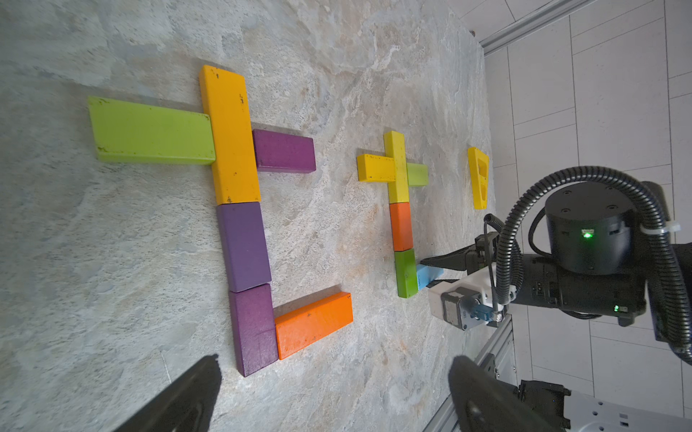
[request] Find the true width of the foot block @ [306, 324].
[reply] Approx. 3.3 centimetres.
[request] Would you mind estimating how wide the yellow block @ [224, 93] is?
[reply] Approx. 2.7 centimetres.
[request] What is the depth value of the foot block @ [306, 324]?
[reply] Approx. 21.0 centimetres.
